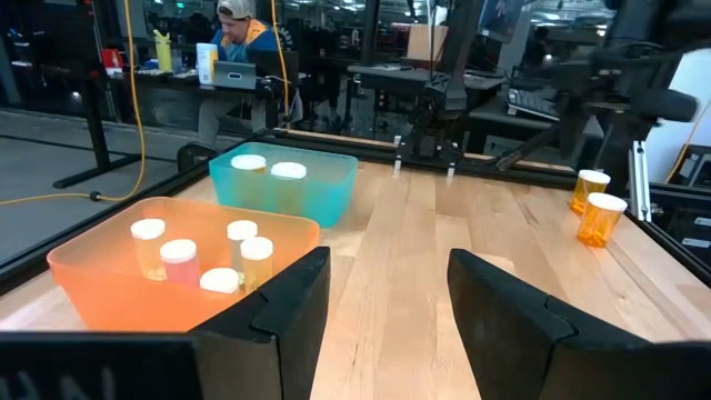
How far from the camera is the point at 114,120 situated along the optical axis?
3.593 metres

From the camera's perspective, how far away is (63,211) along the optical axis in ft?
7.315

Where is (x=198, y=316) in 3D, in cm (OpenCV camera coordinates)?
(-11.5, 8.0, 25.6)

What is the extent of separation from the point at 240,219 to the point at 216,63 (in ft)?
6.701

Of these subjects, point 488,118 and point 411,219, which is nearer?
point 411,219

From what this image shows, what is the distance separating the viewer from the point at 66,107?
143.52 inches

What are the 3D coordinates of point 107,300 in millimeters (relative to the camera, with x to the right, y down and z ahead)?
(-188, 72, 266)

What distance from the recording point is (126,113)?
354.6 centimetres

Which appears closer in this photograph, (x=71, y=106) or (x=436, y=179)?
(x=436, y=179)

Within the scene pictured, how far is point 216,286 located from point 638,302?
1.408 feet

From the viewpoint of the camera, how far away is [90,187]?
8.552 ft

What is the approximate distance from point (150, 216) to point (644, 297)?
1.758 ft

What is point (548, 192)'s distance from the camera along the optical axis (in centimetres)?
68.3

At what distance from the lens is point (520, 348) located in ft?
0.216

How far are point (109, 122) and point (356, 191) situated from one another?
4.095m

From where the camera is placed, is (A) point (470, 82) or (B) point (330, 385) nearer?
(B) point (330, 385)

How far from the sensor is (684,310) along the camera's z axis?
1.253ft

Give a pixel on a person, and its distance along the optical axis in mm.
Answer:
(240, 32), 2424 mm
